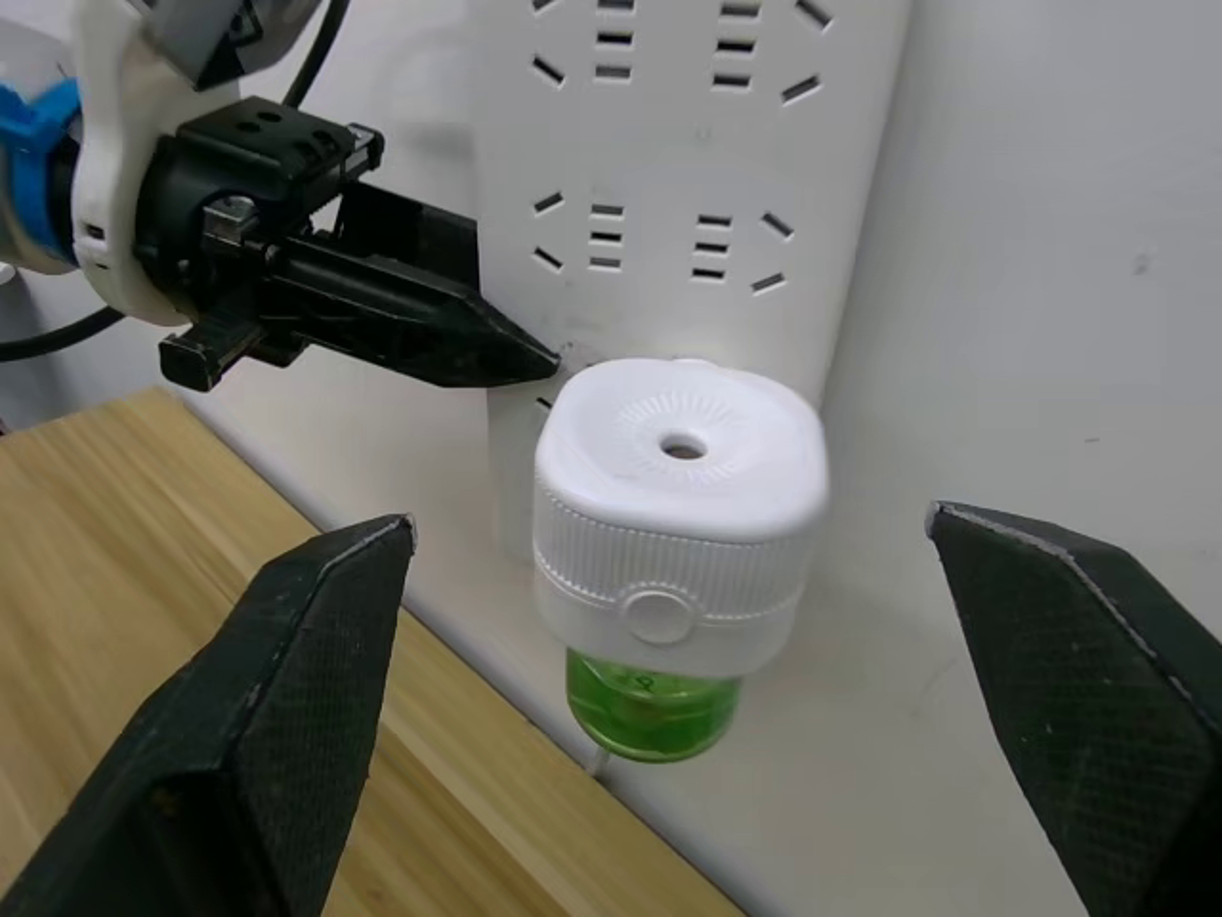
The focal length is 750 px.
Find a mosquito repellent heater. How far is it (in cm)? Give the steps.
Pixel: (678, 499)
Edge pixels: (535, 555), (808, 566)
Apparent size = sqrt((808 - 535)**2 + (566 - 555)**2) = 273 px
Real size ~ 4.9 cm
Distance from the camera = focal length * real size / apparent size = 750 * 4.9 / 273 = 13.5 cm
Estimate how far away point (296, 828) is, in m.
0.065
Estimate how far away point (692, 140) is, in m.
0.151
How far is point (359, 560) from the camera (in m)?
0.085
